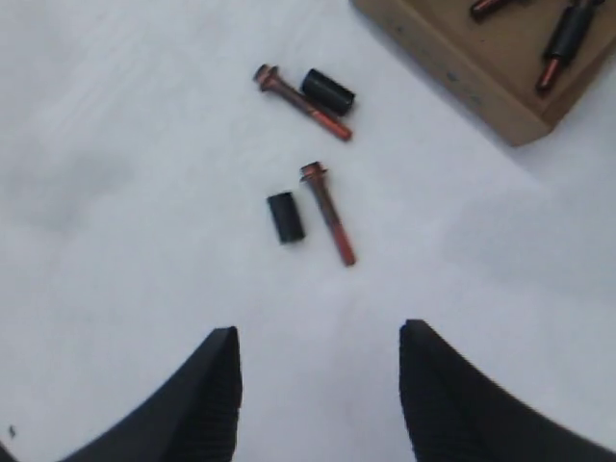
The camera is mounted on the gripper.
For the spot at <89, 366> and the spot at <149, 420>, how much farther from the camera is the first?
257 millimetres.

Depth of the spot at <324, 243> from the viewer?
327 millimetres.

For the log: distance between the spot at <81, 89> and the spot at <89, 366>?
194 millimetres.

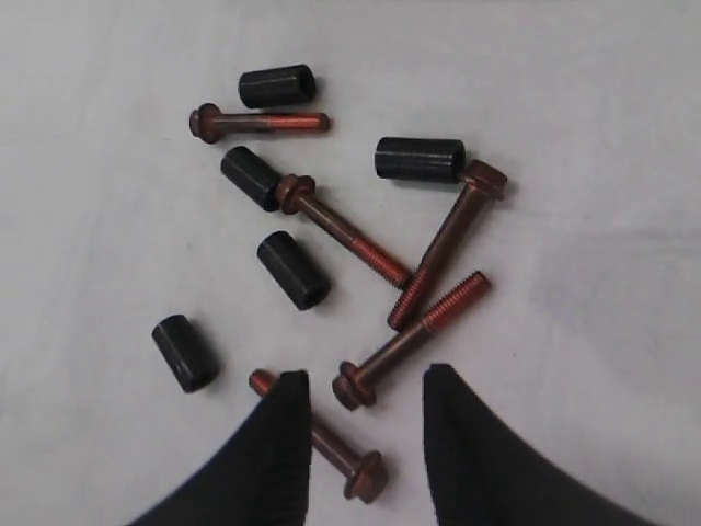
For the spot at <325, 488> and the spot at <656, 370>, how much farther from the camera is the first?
43 millimetres.

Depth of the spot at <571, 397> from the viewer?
186 millimetres.

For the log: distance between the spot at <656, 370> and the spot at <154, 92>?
271 millimetres.

